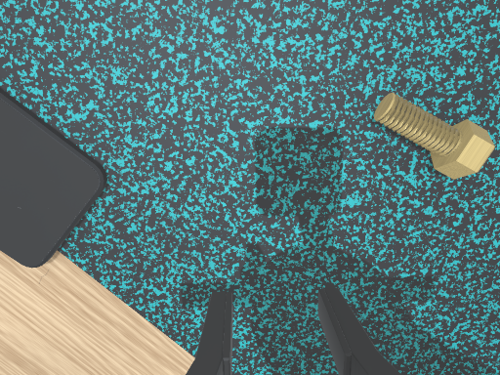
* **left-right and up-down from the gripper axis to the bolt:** Right: 86 millimetres, up: 45 millimetres
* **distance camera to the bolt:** 173 millimetres
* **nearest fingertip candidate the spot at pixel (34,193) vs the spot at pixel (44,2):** The spot at pixel (34,193)
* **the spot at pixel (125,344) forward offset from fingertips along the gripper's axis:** 93 millimetres
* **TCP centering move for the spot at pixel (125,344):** Left: 85 millimetres, down: 90 millimetres
